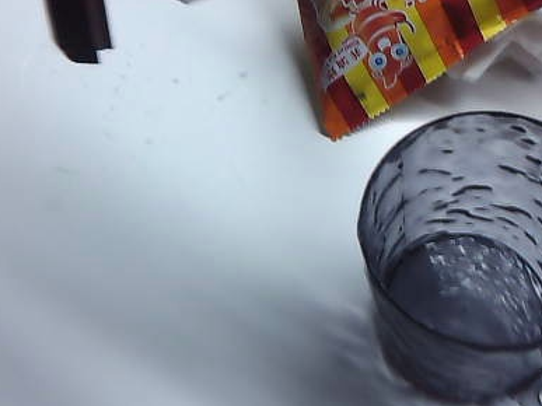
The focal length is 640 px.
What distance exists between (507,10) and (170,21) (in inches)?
7.37

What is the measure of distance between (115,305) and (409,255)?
0.135 m

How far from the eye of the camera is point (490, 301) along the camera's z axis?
0.843ft

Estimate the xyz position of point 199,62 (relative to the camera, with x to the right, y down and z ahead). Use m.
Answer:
(-0.039, -0.077, 0.352)

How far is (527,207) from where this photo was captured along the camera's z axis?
0.230 meters

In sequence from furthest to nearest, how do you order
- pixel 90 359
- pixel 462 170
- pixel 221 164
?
pixel 221 164
pixel 90 359
pixel 462 170

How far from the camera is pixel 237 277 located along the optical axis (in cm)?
29.2

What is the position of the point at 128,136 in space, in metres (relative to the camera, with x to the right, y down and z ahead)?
(-0.073, -0.034, 0.339)

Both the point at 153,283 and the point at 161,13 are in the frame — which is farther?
the point at 161,13

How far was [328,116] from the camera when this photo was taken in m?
0.313

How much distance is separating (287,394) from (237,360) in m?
0.026

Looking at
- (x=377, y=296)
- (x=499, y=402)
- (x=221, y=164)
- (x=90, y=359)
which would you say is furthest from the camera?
(x=221, y=164)

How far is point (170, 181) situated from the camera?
12.68 inches

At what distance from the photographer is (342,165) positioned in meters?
0.307

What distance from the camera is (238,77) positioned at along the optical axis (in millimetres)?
343

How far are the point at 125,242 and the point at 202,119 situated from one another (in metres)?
0.074

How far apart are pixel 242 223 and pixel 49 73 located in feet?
0.493

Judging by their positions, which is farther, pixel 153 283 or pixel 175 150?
pixel 175 150

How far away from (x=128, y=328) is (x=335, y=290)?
9.4cm

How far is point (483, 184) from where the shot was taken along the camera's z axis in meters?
0.232

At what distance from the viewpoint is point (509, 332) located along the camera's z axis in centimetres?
25.2

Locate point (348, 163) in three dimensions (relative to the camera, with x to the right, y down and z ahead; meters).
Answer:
(0.037, -0.019, 0.307)

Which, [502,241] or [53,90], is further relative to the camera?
[53,90]
